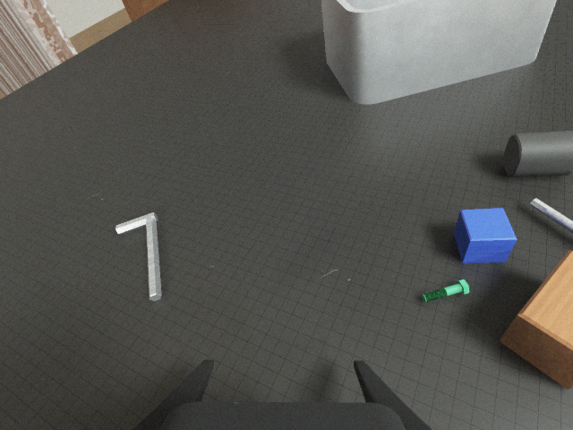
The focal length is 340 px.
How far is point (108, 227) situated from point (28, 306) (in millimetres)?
78

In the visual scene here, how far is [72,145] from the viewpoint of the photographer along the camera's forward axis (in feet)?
1.298

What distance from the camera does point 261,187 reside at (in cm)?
29.0

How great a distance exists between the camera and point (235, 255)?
246 millimetres

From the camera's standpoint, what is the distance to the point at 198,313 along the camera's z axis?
220 mm

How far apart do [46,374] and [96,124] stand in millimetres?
306

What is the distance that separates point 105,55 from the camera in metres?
0.584

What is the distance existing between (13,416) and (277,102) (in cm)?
33.4

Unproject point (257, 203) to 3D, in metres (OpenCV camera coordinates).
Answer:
(-0.023, -0.009, 0.278)

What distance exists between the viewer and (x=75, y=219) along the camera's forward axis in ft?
1.000

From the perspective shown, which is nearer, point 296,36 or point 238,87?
point 238,87

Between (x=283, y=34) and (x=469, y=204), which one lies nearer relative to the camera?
(x=469, y=204)

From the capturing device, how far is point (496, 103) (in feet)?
1.020

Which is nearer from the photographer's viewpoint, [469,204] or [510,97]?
[469,204]

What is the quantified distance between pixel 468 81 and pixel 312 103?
0.155 m

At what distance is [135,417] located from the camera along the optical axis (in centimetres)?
18.4

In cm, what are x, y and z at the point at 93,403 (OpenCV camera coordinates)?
(-10.8, 10.6, 19.3)

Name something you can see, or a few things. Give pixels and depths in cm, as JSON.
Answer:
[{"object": "plug", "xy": [539, 154], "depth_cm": 22.8}, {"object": "bolt", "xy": [447, 291], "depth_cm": 19.5}, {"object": "cube", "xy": [483, 236], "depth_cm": 19.4}, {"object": "bin", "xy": [427, 42], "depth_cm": 30.9}, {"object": "hex key", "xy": [150, 250], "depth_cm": 25.4}, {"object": "block", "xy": [547, 325], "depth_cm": 14.9}]
